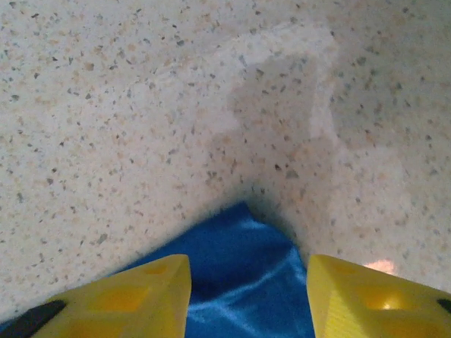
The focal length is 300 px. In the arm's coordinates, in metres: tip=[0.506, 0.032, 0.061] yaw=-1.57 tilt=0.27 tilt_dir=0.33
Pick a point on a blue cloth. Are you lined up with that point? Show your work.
Blue cloth: at (248, 294)
Going straight down, the gripper lands at: (257, 213)
Gap right in the picture ~ -0.004 m
Gap up in the picture ~ -0.043 m
Picture right, in the arm's axes = (cos(yaw), sin(yaw)) = (cos(-1.57), sin(-1.57)) = (0.001, -1.000)
Picture up, in the arm's axes = (-sin(yaw), cos(yaw)) = (1.000, 0.001)
Move = gap right * picture right + gap up * picture up = -0.004 * (0.001, -1.000) + (-0.043) * (1.000, 0.001) = (-0.043, 0.004) m
Target = tip + move = (0.506, 0.032) + (-0.043, 0.004) = (0.463, 0.036) m
Length of the move = sqrt((-0.043)**2 + 0.004**2) = 0.043 m
Lined up (within 0.02 m)? 0.043 >= 0.02, so no
